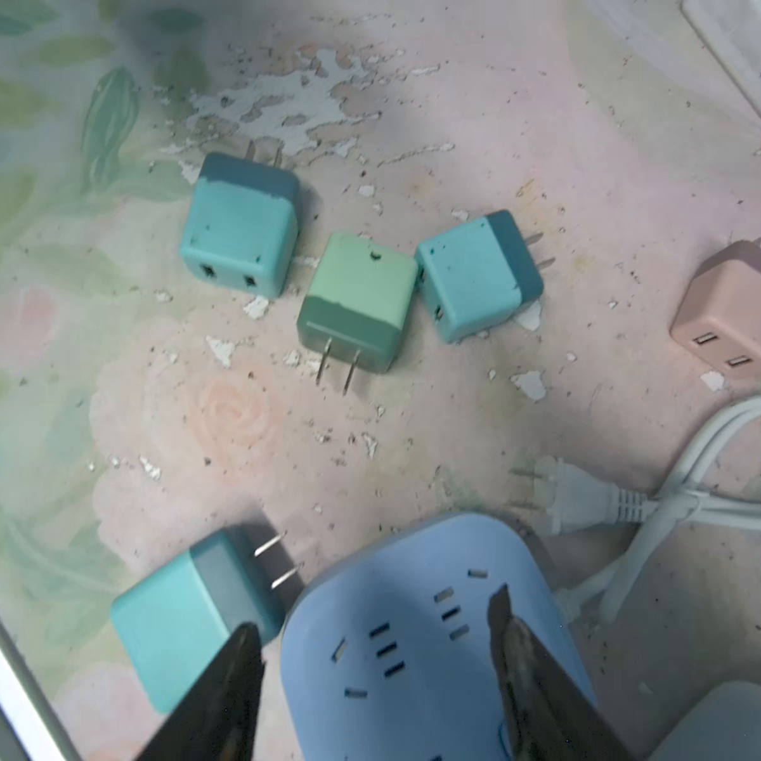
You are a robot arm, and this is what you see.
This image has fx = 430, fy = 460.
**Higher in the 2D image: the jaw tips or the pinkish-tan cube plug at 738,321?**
In the 2D image, the pinkish-tan cube plug at 738,321 appears higher than the jaw tips.

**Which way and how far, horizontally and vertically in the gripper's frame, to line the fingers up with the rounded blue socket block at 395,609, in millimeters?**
Shift 8 millimeters right and 42 millimeters down.

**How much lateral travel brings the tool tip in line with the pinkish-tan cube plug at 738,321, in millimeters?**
About 162 millimeters right, I think.

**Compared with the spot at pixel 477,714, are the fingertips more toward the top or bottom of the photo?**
The fingertips are closer to the top edge than the spot at pixel 477,714.

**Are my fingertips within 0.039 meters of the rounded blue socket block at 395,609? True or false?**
False

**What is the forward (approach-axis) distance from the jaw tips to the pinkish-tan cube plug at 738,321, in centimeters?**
About 12.3 centimeters, forward only.

